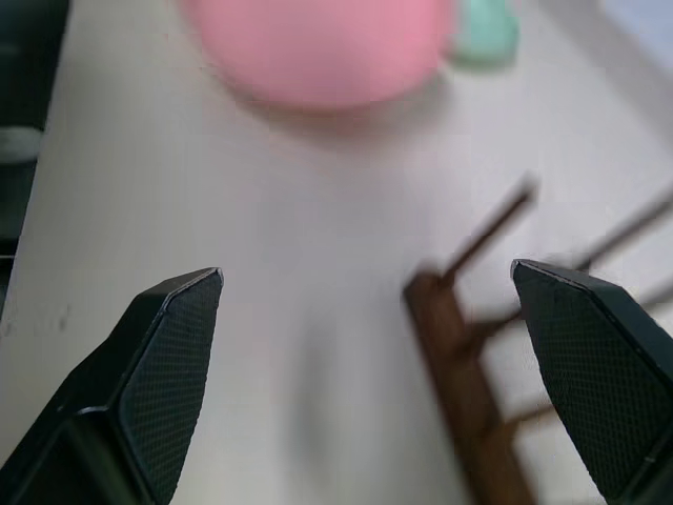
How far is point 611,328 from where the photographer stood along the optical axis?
0.216 feet

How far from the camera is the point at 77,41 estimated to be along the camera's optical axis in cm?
27.7

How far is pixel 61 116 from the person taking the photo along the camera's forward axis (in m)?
0.240

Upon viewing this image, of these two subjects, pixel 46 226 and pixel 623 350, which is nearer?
pixel 623 350

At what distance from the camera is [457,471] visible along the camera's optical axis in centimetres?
19.2

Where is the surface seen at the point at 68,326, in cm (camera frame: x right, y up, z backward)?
(-11.4, -3.2, -17.9)

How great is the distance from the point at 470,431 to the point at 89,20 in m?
0.356

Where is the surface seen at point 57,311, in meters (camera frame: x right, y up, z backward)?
(-0.121, -0.026, -0.181)

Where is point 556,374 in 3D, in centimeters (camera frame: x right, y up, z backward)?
(4.5, -2.4, -8.3)

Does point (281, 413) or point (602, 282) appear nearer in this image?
point (602, 282)

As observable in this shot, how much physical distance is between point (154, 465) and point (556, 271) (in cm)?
8.2

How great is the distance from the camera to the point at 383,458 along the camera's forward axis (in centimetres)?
18.5

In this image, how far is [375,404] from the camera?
198mm

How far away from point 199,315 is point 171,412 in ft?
0.067

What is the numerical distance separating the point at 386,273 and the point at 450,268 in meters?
0.044

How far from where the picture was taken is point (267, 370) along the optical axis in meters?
0.191

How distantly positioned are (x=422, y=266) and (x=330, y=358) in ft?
0.288

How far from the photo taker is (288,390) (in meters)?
0.189

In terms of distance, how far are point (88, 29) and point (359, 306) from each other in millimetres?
268

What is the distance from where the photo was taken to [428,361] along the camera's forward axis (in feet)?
0.703

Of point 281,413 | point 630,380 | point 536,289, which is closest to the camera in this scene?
point 630,380

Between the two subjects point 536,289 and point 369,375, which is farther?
point 369,375

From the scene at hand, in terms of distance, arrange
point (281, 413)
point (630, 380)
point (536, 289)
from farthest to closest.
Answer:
1. point (281, 413)
2. point (536, 289)
3. point (630, 380)
